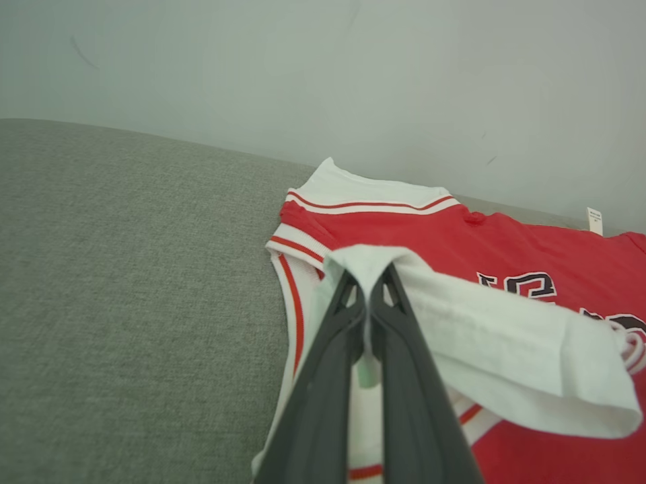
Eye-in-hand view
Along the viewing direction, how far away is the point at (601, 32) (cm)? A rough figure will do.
37 cm.
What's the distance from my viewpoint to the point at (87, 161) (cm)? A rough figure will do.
25 cm.
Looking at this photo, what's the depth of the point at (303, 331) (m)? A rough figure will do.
0.16 m.
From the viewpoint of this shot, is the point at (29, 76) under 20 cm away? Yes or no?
No.
